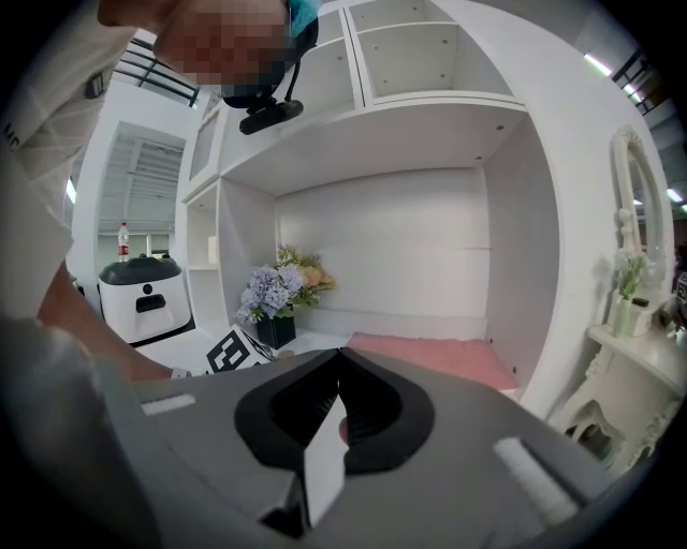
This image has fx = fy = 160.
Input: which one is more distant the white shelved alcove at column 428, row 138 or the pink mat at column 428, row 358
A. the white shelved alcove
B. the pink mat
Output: B.
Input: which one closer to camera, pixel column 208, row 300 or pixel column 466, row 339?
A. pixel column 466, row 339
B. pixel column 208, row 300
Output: A.
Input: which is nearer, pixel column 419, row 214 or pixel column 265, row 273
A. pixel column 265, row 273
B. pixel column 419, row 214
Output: A.
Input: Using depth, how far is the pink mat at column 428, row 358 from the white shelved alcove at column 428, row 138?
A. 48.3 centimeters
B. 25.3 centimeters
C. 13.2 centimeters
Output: A.
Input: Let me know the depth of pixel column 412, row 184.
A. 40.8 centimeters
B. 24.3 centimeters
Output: A.
